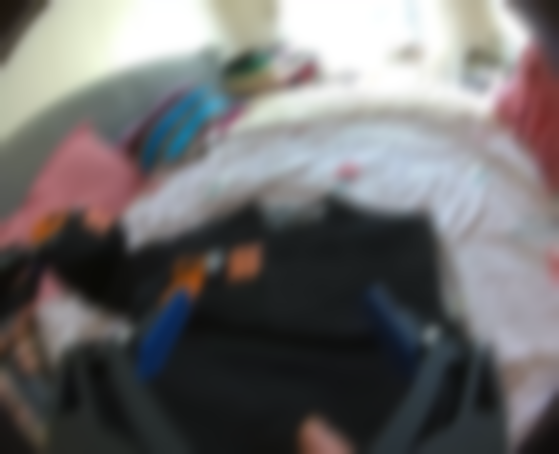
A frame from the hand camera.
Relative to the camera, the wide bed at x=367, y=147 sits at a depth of 44.0 cm.
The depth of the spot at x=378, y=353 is 15.3 cm.
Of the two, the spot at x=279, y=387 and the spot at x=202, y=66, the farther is the spot at x=202, y=66.
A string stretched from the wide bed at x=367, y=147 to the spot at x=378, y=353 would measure 43.3 cm.
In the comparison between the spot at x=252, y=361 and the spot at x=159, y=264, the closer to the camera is the spot at x=252, y=361.
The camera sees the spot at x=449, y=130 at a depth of 39.5 cm.
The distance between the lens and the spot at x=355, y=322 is 18.4 cm.
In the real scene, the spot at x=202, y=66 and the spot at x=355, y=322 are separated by 183.4 cm, point to point.
